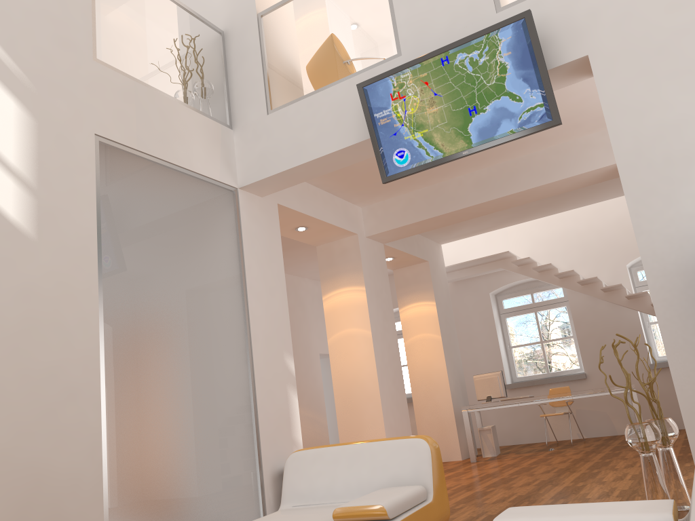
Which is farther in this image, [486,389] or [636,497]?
[486,389]

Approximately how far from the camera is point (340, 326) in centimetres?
745

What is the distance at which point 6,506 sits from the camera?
10.5 ft

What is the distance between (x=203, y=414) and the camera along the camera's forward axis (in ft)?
15.1

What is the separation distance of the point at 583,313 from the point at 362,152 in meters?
6.31

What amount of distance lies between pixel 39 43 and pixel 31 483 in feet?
9.31

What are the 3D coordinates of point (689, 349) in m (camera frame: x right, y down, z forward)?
(2.03, 0.53, 3.57)

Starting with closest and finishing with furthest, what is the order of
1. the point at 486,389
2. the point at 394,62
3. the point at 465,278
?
the point at 394,62 → the point at 486,389 → the point at 465,278

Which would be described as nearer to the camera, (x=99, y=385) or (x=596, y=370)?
(x=99, y=385)

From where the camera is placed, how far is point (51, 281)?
3.74 metres

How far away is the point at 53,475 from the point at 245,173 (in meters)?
3.06

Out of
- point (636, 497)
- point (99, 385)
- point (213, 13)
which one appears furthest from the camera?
point (213, 13)

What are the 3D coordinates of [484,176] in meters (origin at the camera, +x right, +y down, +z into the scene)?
(1.60, -0.98, 7.00)

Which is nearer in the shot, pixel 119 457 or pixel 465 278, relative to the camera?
pixel 119 457

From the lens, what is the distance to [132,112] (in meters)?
4.68

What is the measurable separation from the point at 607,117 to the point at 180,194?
3281 mm

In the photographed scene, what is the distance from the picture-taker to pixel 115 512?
3.77 meters

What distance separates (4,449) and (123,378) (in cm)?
89

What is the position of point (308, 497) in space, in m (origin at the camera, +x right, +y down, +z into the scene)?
(-0.22, 1.31, 3.33)

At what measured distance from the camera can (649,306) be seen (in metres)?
8.85

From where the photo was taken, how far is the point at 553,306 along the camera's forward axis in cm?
1052

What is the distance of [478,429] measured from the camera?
28.7ft

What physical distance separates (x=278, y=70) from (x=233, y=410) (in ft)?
10.2
